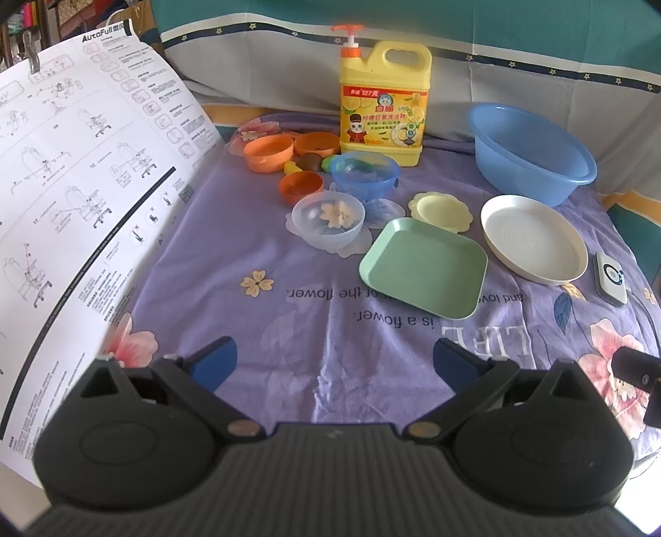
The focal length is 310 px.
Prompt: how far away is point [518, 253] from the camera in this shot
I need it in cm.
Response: That's 37.6 centimetres.

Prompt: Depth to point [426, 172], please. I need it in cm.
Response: Estimated at 51.6 centimetres.

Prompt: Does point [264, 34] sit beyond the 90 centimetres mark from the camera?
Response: nope

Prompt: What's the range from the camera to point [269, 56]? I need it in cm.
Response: I'd estimate 51.7 centimetres.

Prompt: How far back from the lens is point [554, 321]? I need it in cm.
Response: Close to 29.9 centimetres.

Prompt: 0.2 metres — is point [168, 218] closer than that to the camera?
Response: nope

